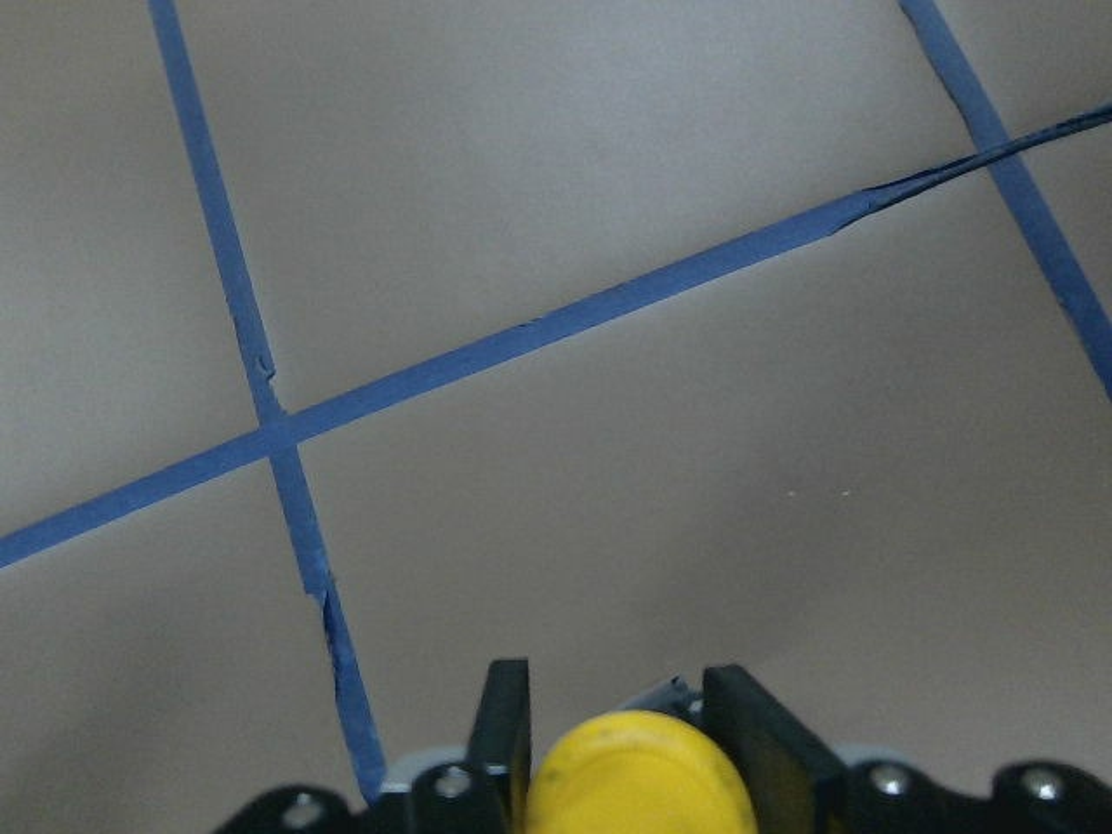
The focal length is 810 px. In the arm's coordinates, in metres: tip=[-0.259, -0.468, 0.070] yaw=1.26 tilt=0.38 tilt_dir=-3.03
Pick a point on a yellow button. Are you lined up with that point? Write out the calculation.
Yellow button: pixel (635, 772)
Where the gripper would land: (619, 708)
Gap right in the image ≈ 0.005 m
Gap up in the image ≈ -0.007 m
Image right, in the arm's axes = (cos(yaw), sin(yaw)) = (cos(1.26), sin(1.26)) = (0.306, 0.952)
Image up, in the arm's axes = (-sin(yaw), cos(yaw)) = (-0.952, 0.306)
Move = gap right · image right + gap up · image up = 0.005 · (0.306, 0.952) + (-0.007) · (-0.952, 0.306) = (0.008, 0.003) m
Goal = tip + move = (-0.259, -0.468) + (0.008, 0.003) = (-0.251, -0.465) m
Distance to move = √(0.008² + 0.003²) = 0.009 m
Lined up (within 0.02 m)? 0.009 < 0.02, so yes
